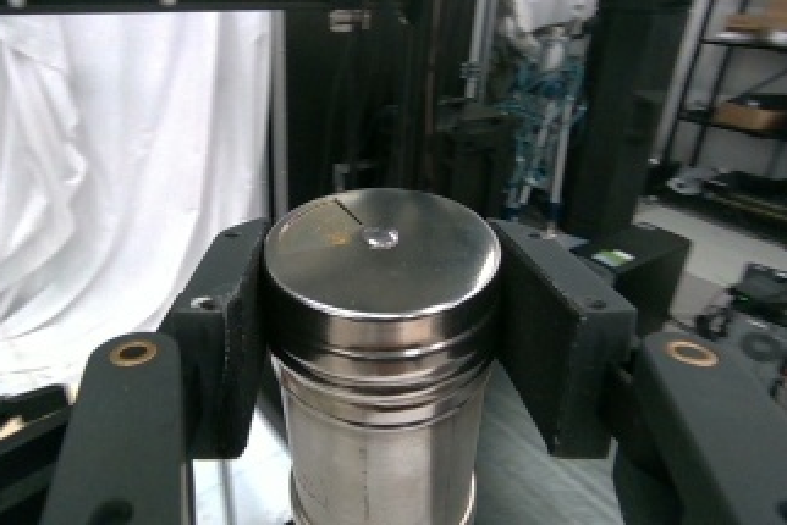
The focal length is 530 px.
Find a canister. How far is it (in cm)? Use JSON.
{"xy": [380, 343], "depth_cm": 7.2}
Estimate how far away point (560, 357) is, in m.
0.074
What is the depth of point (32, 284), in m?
1.655
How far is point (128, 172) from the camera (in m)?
1.687
